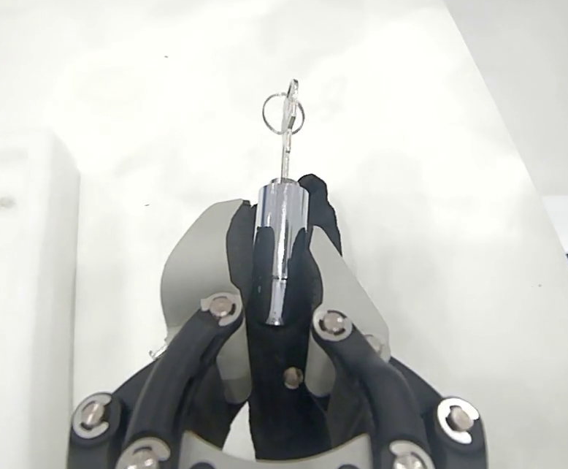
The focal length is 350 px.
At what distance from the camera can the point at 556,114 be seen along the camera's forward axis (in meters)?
1.384

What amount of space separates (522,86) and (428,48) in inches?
55.12

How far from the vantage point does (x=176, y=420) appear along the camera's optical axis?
65 mm

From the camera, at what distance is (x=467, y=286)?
256mm

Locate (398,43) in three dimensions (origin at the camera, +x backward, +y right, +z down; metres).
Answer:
(-0.397, 0.131, -0.219)

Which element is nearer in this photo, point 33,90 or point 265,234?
point 265,234

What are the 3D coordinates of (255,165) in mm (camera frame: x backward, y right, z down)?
(-288, -23, -57)

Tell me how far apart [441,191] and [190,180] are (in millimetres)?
209

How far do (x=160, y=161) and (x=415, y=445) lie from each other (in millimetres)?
269

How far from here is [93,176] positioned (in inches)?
10.46

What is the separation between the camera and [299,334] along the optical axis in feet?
0.359

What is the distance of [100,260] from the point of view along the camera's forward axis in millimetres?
233

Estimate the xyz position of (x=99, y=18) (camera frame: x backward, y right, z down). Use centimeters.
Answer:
(-36.2, -19.8, -23.2)

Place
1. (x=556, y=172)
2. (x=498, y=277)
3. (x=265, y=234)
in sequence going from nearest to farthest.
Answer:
1. (x=265, y=234)
2. (x=498, y=277)
3. (x=556, y=172)

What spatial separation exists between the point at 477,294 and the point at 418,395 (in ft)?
0.676

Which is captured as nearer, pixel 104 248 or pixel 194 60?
pixel 104 248

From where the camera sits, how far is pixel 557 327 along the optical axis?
0.247 metres

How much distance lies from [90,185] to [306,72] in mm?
233

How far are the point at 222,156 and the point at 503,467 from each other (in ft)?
0.936

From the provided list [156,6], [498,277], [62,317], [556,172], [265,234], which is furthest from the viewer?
[556,172]

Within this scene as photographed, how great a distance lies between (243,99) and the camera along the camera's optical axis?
32.5 centimetres

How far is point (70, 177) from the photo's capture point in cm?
24.8

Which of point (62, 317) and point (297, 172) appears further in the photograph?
point (297, 172)
